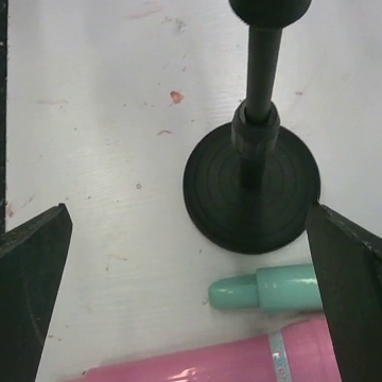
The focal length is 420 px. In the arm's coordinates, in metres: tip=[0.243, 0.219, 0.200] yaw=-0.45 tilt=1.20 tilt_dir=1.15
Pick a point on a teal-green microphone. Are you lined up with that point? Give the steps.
Teal-green microphone: pixel (286, 286)
Going straight down, the gripper lands at: (213, 262)
Error right in the picture ≈ 0.052 m
Error up in the picture ≈ -0.020 m
Picture right, in the arm's axes = (cos(yaw), sin(yaw)) = (cos(-0.45), sin(-0.45)) = (0.900, -0.435)
Picture up, in the arm's axes = (-sin(yaw), cos(yaw)) = (0.435, 0.900)
Move = error right × picture right + error up × picture up = 0.052 × (0.900, -0.435) + (-0.020) × (0.435, 0.900) = (0.038, -0.041) m
New position = tip + move = (0.243, 0.219) + (0.038, -0.041) = (0.281, 0.178) m
Distance to move = √(0.038² + (-0.041)²) = 0.056 m
Lined up (within 0.02 m)? 0.056 ≥ 0.02, so no
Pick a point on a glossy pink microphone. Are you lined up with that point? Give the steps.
Glossy pink microphone: pixel (180, 377)
Going straight down, the gripper lands at: (213, 262)
Error right in the picture ≈ -0.022 m
Error up in the picture ≈ -0.077 m
Picture right, in the arm's axes = (cos(yaw), sin(yaw)) = (cos(-0.45), sin(-0.45)) = (0.900, -0.435)
Picture up, in the arm's axes = (-sin(yaw), cos(yaw)) = (0.435, 0.900)
Move = error right × picture right + error up × picture up = -0.022 × (0.900, -0.435) + (-0.077) × (0.435, 0.900) = (-0.053, -0.060) m
New position = tip + move = (0.243, 0.219) + (-0.053, -0.060) = (0.190, 0.159) m
Distance to move = √((-0.053)² + (-0.060)²) = 0.080 m
Lined up (within 0.02 m)? 0.080 ≥ 0.02, so no
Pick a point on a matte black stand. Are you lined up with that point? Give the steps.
Matte black stand: pixel (253, 186)
Going straight down, the gripper lands at: (213, 262)
Error right in the picture ≈ 0.032 m
Error up in the picture ≈ 0.055 m
Picture right, in the arm's axes = (cos(yaw), sin(yaw)) = (cos(-0.45), sin(-0.45)) = (0.900, -0.435)
Picture up, in the arm's axes = (-sin(yaw), cos(yaw)) = (0.435, 0.900)
Move = error right × picture right + error up × picture up = 0.032 × (0.900, -0.435) + 0.055 × (0.435, 0.900) = (0.053, 0.036) m
New position = tip + move = (0.243, 0.219) + (0.053, 0.036) = (0.296, 0.255) m
Distance to move = √(0.053² + 0.036²) = 0.064 m
Lined up (within 0.02 m)? 0.064 ≥ 0.02, so no
